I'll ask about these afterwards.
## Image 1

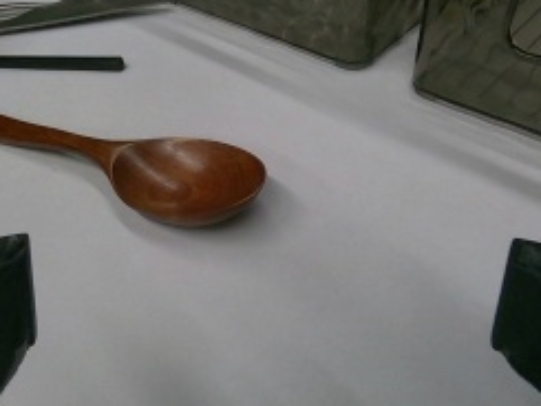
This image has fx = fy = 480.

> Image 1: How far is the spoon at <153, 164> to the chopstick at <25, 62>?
Just about 142 millimetres.
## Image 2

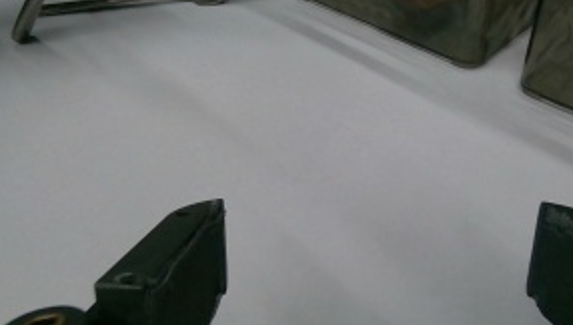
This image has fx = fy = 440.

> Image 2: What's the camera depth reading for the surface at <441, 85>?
The depth is 216 millimetres.
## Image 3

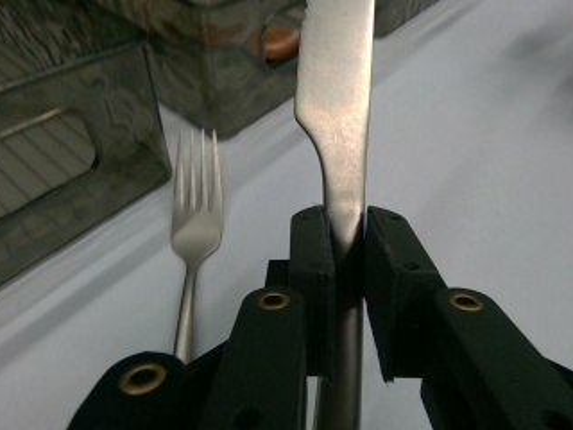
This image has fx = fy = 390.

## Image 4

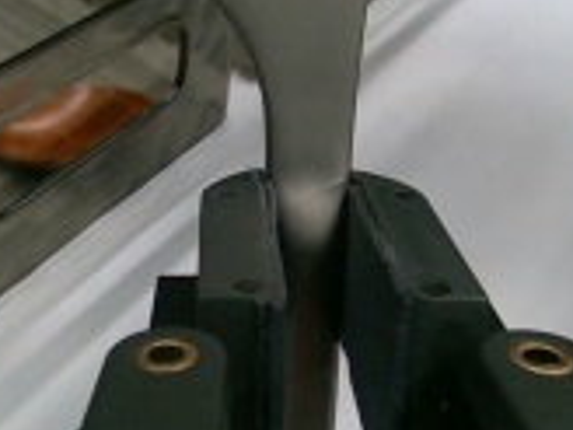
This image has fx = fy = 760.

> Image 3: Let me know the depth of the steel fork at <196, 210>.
That's 195 millimetres.
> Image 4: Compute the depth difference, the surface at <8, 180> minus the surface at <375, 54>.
Close to -88 millimetres.
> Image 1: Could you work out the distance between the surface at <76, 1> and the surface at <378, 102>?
It's about 217 millimetres.
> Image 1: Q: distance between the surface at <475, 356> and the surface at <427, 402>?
Somewhere around 19 millimetres.
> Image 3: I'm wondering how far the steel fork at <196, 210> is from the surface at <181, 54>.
It comes to 79 millimetres.
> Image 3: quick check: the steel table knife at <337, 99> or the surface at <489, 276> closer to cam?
The steel table knife at <337, 99> is in front.
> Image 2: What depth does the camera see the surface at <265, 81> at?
I'd estimate 246 millimetres.
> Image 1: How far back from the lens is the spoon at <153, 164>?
That's 181 millimetres.
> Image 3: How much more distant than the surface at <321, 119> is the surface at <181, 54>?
100 millimetres behind.
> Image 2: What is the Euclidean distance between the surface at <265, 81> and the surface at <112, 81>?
My estimate is 98 millimetres.
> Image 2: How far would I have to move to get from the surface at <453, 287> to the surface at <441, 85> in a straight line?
About 114 millimetres, straight-line.
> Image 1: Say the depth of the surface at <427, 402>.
Roughly 126 millimetres.
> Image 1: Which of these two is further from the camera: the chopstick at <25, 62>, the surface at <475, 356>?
It's the chopstick at <25, 62>.
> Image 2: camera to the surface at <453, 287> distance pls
Roughly 139 millimetres.
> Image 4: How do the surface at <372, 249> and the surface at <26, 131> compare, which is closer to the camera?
That would be the surface at <372, 249>.
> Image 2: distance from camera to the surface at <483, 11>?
Roughly 204 millimetres.
